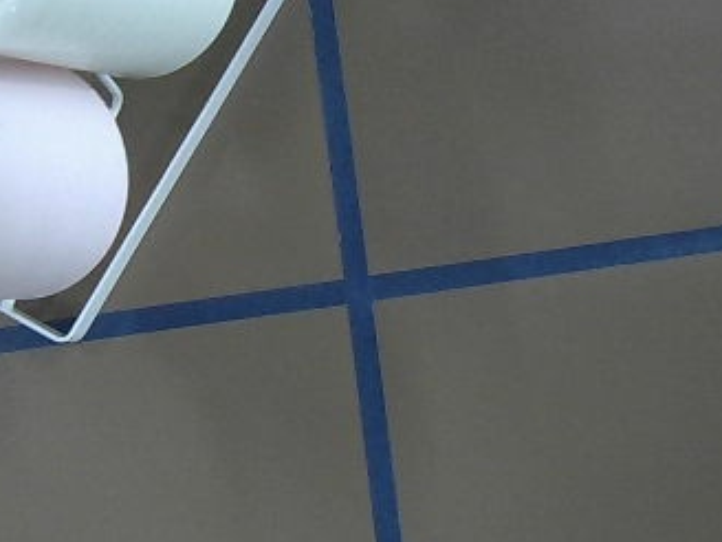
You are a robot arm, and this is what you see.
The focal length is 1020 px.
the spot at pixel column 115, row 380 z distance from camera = 40.2 centimetres
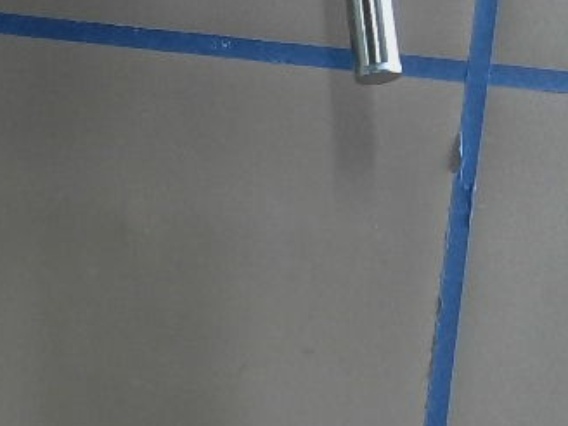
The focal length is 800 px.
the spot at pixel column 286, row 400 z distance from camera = 37.7 centimetres
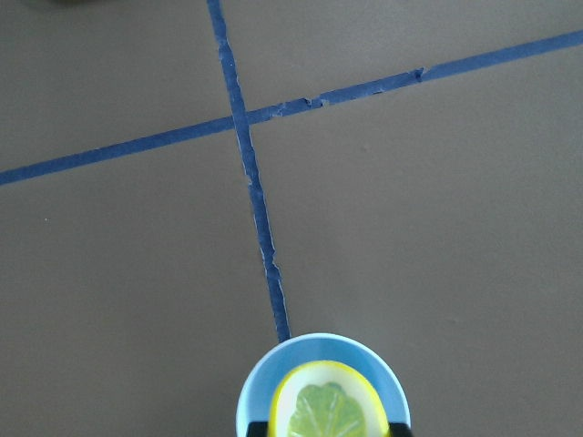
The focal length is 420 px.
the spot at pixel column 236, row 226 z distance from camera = 28.7 centimetres
